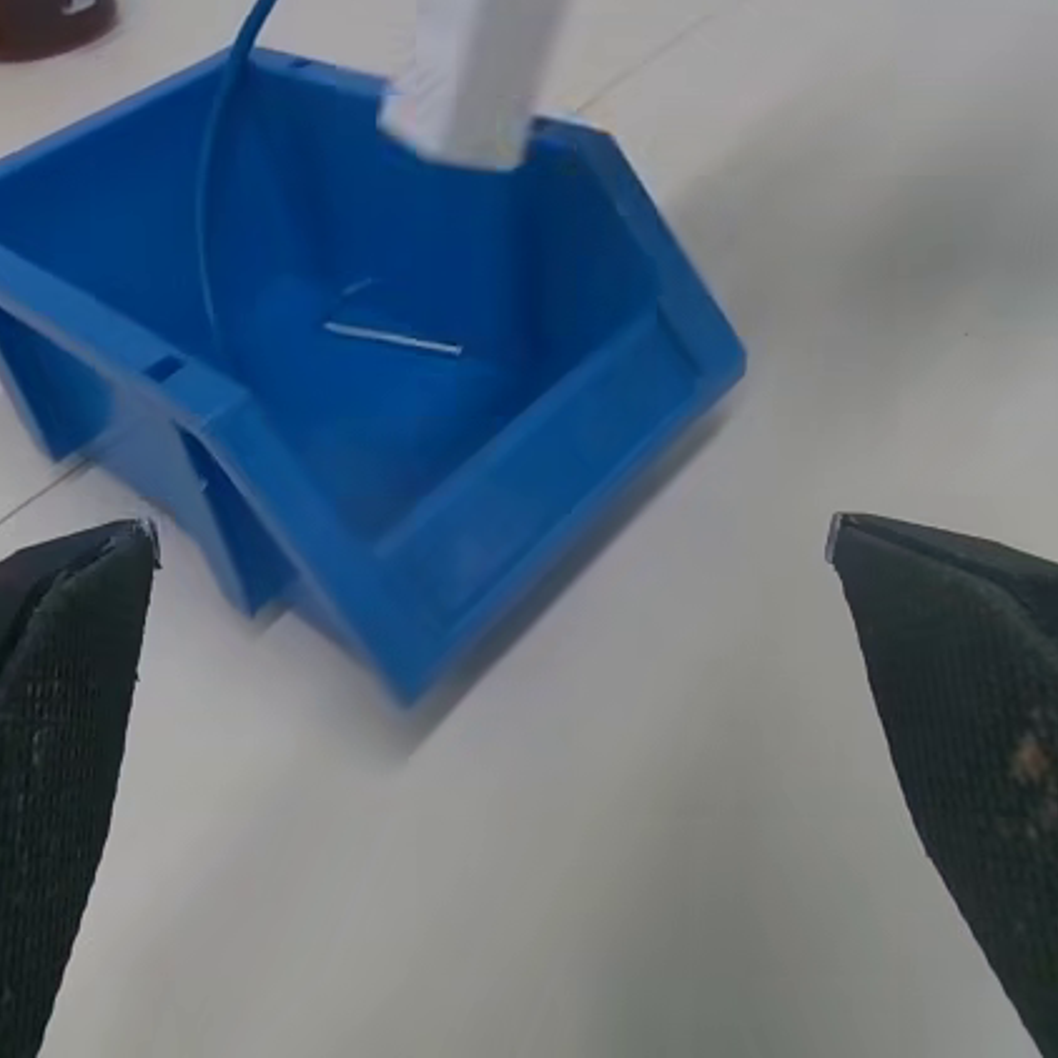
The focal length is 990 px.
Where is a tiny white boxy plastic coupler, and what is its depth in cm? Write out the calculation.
Location: (477, 31)
Edge pixels: (414, 23), (550, 57)
Apparent size = sqrt((550 - 414)^2 + (57 - 23)^2) = 140 px
Actual size ≈ 2.5 cm
Depth = focal length * actual size / apparent size = 990 * 2.5 / 140 = 17.7 cm
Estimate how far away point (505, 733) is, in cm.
19.2
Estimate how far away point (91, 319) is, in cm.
20.7
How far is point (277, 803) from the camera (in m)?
0.188
